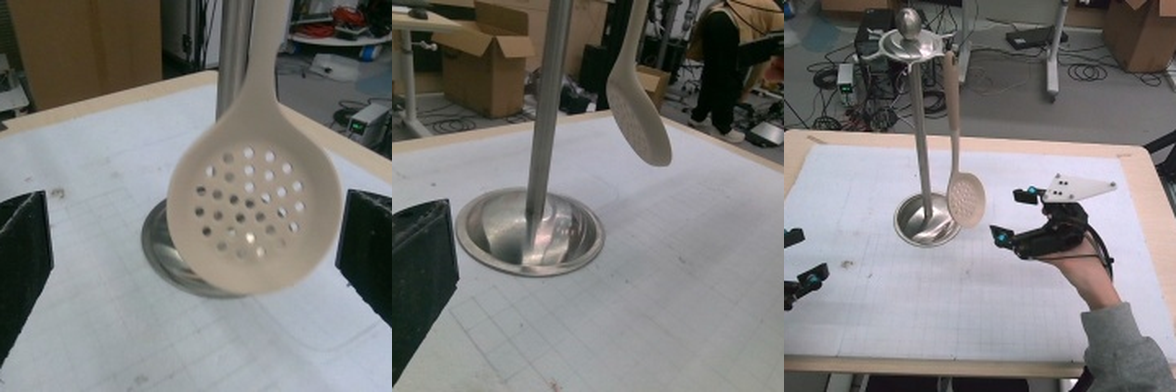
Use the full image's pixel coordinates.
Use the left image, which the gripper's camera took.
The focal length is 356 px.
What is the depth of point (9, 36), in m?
2.277
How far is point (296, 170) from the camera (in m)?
0.199
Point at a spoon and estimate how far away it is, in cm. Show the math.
Location: (255, 213)
Edges: (214, 126), (340, 186)
Span in the image = √((340 − 214)² + (186 − 126)²) = 140 px
Actual span ≈ 7.6 cm
Distance = focal length × actual span ÷ span in the image = 356 × 7.6 ÷ 140 = 19.3 cm
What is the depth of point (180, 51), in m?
2.237
